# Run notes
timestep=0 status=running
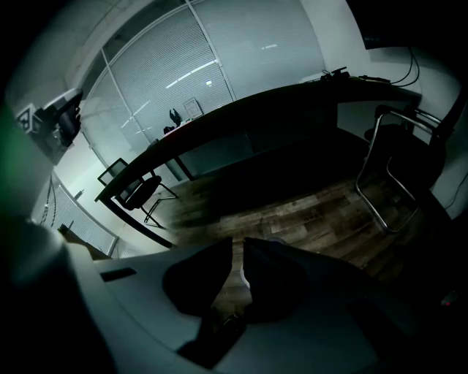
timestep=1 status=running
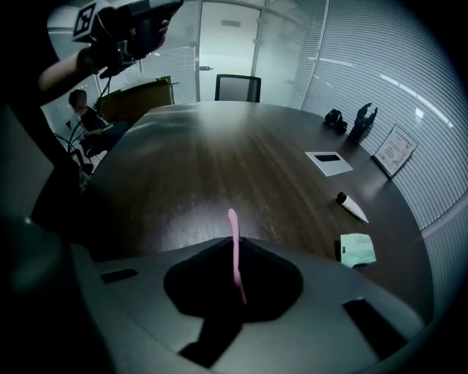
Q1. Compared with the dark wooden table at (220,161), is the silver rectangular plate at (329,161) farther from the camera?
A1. yes

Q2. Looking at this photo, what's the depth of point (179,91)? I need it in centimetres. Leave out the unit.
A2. 140.4

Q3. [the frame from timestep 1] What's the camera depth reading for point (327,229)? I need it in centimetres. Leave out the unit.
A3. 12.1

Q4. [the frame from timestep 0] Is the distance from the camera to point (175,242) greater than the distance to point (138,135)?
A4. no

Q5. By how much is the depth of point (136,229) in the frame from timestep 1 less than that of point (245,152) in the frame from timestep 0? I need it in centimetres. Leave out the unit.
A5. 142.4

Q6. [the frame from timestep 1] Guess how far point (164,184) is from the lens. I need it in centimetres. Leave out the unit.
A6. 14.7

